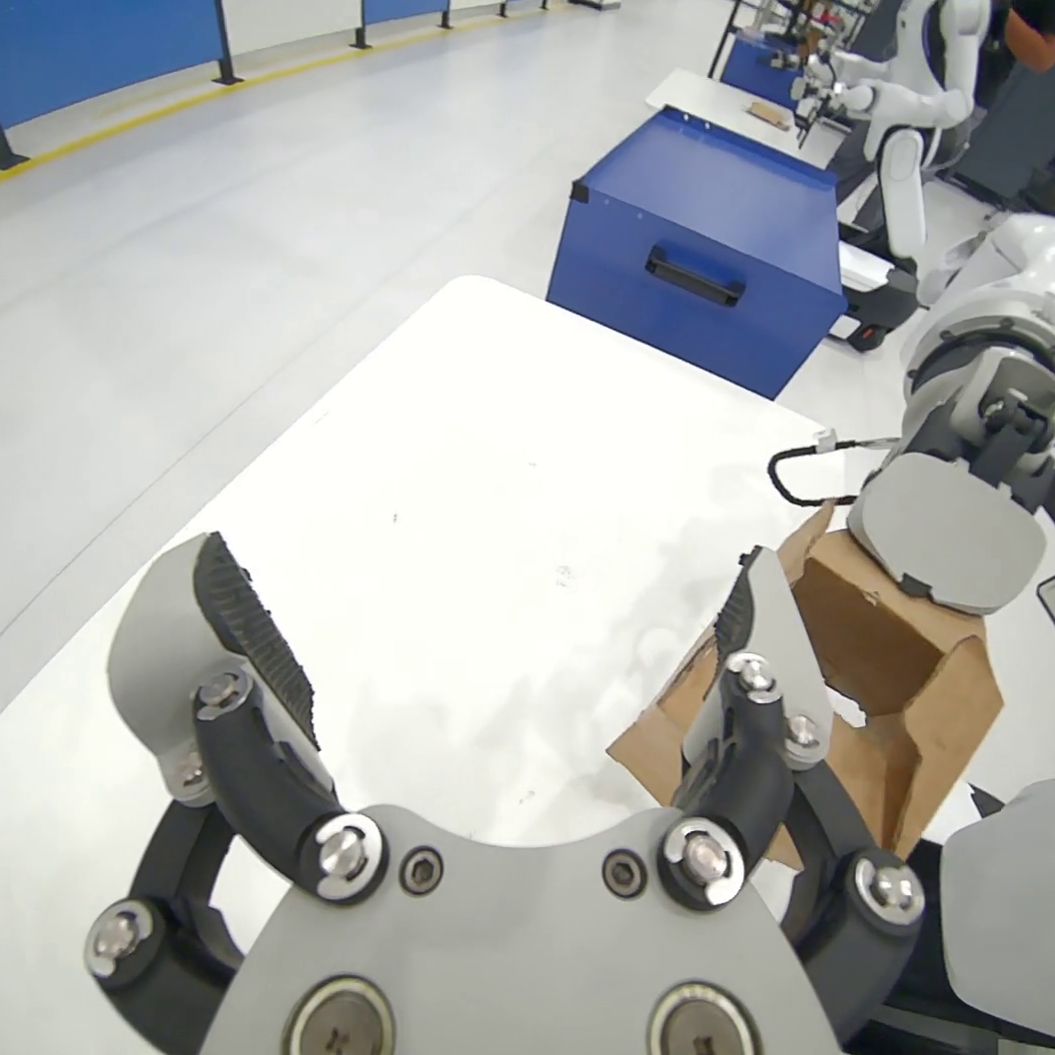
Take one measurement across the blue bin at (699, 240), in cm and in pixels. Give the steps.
True size: about 39.9 cm
Edges: (573, 186), (844, 306)
Size in the image = sqrt((844 - 573)^2 + (306 - 186)^2) = 296 px
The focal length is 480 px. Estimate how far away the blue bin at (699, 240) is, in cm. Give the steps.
Distance = focal length * true size / size in the image = 480 * 39.9 / 296 = 64.7 cm
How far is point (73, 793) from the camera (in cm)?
28.9
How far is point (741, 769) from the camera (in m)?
0.073
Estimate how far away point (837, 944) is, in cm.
5.9
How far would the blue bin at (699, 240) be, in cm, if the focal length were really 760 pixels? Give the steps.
Distance = focal length * true size / size in the image = 760 * 39.9 / 296 = 102.4 cm
